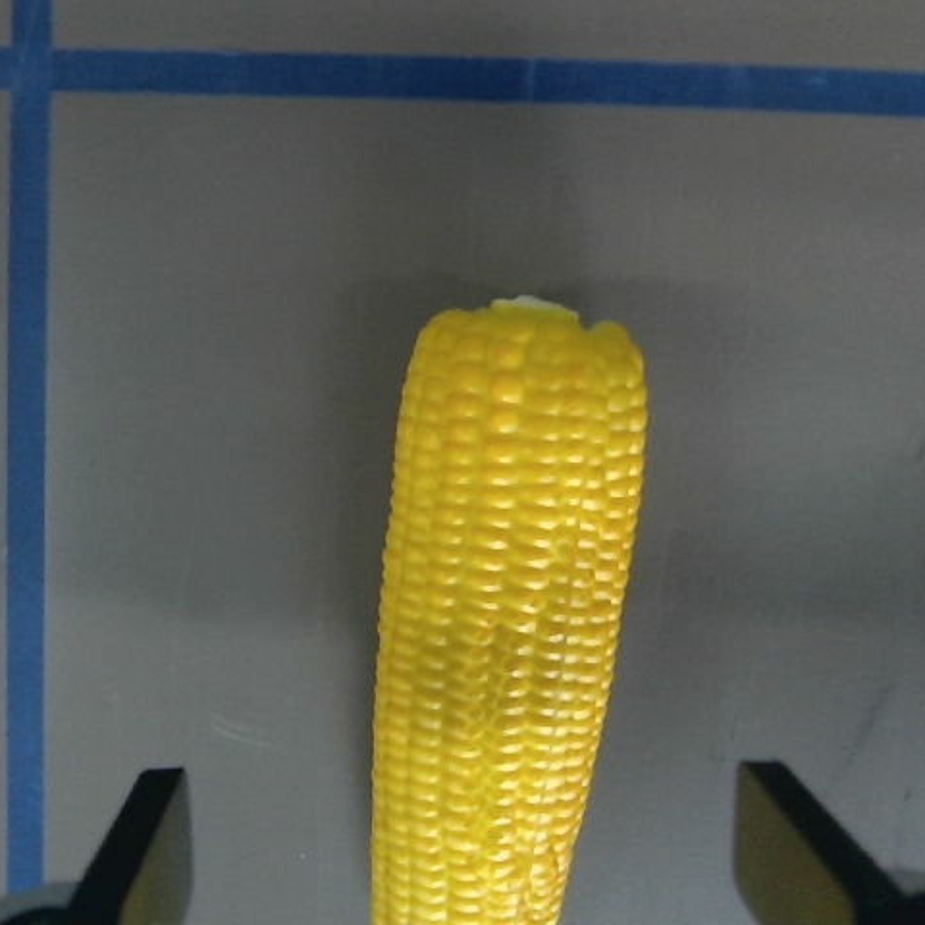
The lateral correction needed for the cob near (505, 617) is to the right.
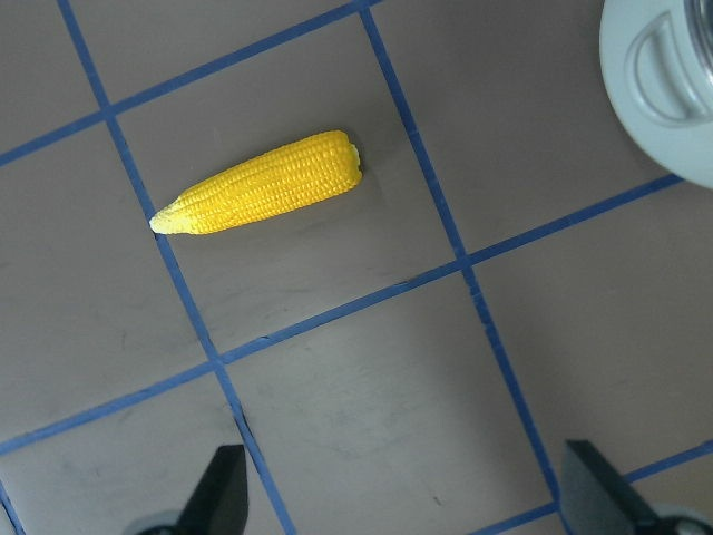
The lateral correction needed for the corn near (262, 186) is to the left.
